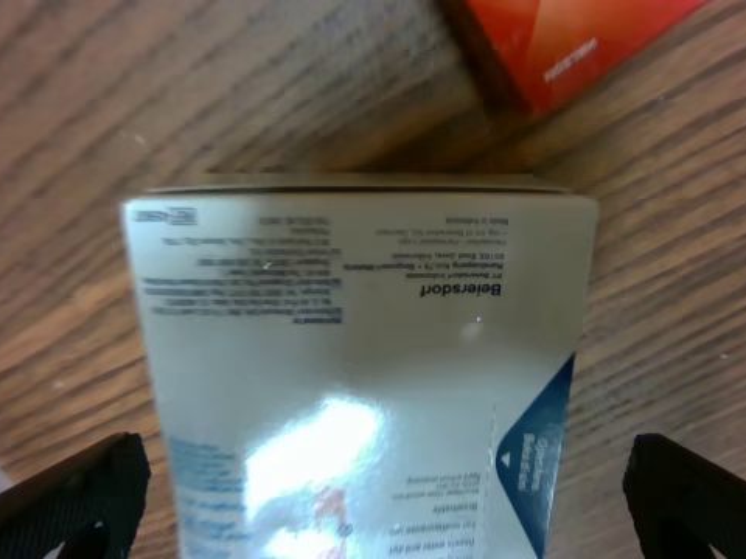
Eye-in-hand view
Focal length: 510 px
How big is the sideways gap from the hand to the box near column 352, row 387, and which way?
Left 0.2 inches
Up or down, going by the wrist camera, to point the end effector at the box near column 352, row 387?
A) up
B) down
A)
